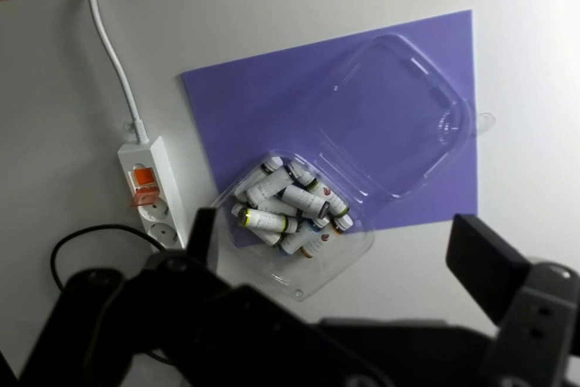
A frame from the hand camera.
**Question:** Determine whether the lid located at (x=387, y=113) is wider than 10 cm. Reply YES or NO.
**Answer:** YES

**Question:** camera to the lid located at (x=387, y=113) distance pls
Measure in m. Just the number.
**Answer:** 0.517

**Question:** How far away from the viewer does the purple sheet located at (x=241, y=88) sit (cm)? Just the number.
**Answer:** 52.1

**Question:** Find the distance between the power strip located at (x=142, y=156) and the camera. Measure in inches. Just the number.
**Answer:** 20.9

